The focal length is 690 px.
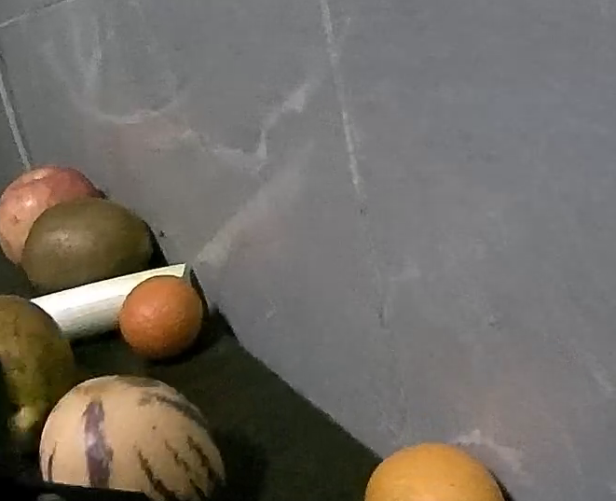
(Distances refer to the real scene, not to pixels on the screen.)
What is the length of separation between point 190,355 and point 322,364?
73mm

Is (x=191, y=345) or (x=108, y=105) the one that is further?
(x=108, y=105)

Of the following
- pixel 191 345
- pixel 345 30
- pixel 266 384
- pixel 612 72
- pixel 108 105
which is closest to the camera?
pixel 612 72

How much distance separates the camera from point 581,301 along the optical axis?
109mm

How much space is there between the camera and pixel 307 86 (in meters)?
0.157

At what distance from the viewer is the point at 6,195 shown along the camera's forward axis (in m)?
0.366

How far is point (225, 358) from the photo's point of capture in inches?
10.18

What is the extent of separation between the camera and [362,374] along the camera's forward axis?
19.3cm

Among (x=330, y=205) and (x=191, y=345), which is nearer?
(x=330, y=205)

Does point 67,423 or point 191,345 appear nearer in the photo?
point 67,423

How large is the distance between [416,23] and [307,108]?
4.8 centimetres

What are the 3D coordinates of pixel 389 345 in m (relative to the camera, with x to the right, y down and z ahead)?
(0.020, 0.024, 0.173)

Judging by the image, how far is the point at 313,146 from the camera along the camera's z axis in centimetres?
16.6

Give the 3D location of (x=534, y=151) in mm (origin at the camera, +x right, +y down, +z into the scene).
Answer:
(35, -16, 106)

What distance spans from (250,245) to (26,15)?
29.5 centimetres

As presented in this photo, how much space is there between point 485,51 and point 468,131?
0.053 ft

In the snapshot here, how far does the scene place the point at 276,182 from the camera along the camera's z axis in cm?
19.0

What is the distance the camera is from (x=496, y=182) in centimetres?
11.6

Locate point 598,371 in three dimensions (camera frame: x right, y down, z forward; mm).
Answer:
(50, 20, 111)

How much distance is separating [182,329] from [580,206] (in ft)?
0.614

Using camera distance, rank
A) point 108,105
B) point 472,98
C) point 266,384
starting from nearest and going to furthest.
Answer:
point 472,98
point 266,384
point 108,105

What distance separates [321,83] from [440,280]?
50 millimetres

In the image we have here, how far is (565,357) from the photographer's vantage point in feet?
0.385
